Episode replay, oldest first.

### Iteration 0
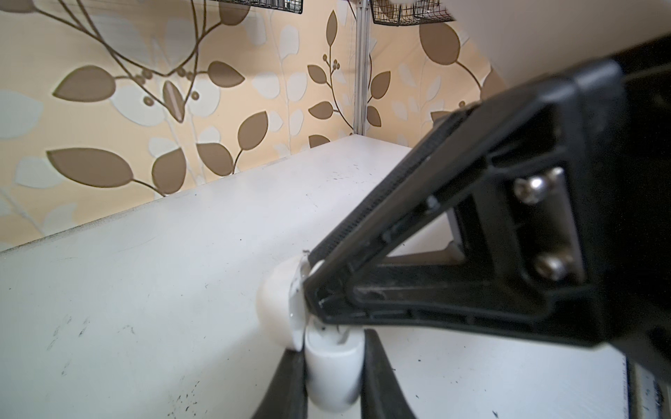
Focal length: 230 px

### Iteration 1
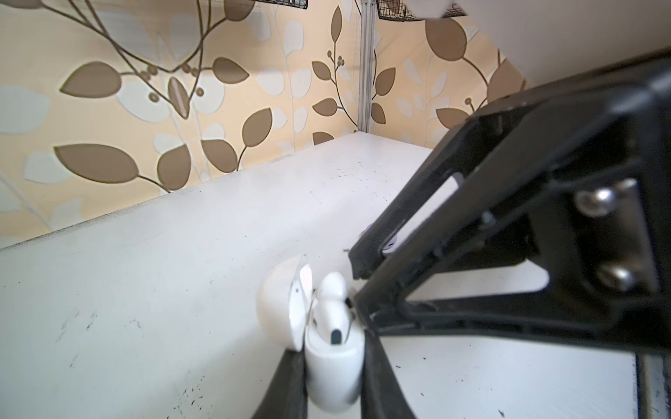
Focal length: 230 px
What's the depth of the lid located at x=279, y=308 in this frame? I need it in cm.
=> 7.7 centimeters.
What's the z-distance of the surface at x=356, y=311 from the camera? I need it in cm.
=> 8.0 centimeters.
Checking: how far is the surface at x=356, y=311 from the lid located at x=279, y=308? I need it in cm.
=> 2.6 centimeters.
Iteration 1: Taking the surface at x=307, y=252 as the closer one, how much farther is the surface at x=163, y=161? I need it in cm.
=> 16.3 centimeters.
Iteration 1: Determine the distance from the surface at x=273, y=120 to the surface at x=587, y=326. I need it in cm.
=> 70.8 centimeters.
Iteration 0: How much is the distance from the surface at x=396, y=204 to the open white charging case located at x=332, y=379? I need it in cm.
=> 5.4 centimeters.
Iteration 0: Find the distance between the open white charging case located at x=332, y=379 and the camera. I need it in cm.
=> 7.3 centimeters.
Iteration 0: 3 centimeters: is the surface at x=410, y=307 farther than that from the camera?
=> Yes.
